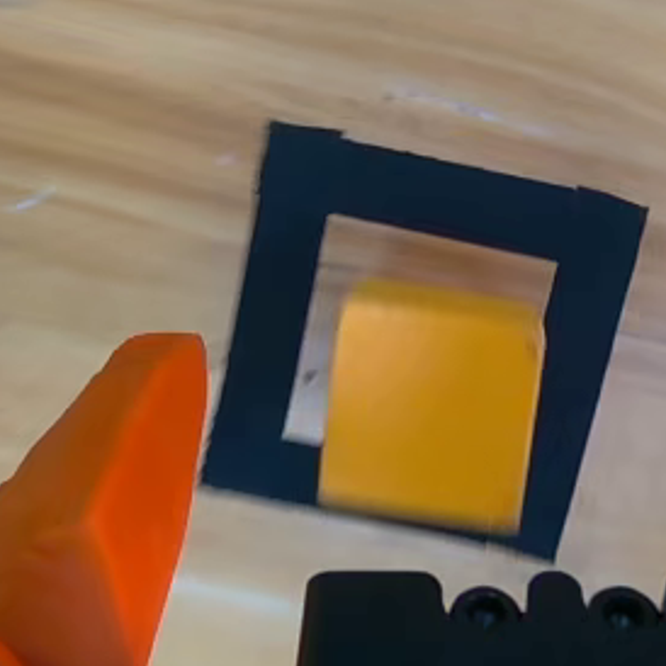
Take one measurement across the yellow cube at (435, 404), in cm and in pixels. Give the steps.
Actual span: about 3.8 cm
Edge pixels: (331, 390), (533, 419)
Apparent span = sqrt((533 - 331)^2 + (419 - 390)^2) = 204 px
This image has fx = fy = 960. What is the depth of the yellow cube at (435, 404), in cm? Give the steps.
Depth = focal length * actual span / apparent span = 960 * 3.8 / 204 = 17.9 cm
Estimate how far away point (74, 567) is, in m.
0.097
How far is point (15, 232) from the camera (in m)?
0.257
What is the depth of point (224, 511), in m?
0.267
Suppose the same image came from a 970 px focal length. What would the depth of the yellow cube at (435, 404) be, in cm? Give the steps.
Depth = focal length * actual span / apparent span = 970 * 3.8 / 204 = 18.1 cm
